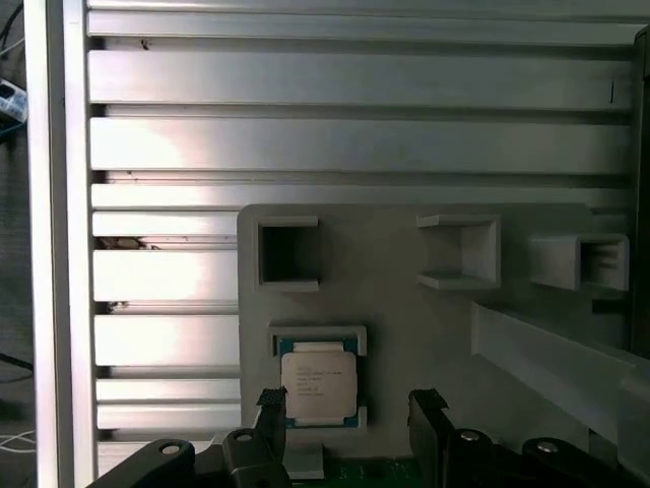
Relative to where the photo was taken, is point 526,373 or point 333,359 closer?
point 526,373

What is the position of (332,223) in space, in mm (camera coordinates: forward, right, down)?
(239, 5, -15)

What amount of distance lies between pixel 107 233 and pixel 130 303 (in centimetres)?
4.5

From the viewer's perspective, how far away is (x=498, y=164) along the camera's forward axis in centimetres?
24.7

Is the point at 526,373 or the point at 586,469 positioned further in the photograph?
the point at 526,373

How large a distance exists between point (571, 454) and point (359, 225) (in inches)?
6.28

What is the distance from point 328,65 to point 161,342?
19.6cm

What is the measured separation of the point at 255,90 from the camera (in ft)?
0.786

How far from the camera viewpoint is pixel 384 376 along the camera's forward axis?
24.4 centimetres

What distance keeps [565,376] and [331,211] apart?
142 millimetres

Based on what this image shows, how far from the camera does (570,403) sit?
154 mm

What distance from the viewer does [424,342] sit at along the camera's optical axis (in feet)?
0.799

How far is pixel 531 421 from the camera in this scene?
0.249m

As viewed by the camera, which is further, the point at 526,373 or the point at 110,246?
the point at 110,246

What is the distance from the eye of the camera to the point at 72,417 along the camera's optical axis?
24.5 centimetres

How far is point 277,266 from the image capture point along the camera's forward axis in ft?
0.780

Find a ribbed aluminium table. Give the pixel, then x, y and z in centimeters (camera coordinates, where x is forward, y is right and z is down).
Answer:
[335, 142], at (24.3, 0.7, -6.4)

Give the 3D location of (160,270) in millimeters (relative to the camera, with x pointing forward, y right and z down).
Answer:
(243, -99, 13)
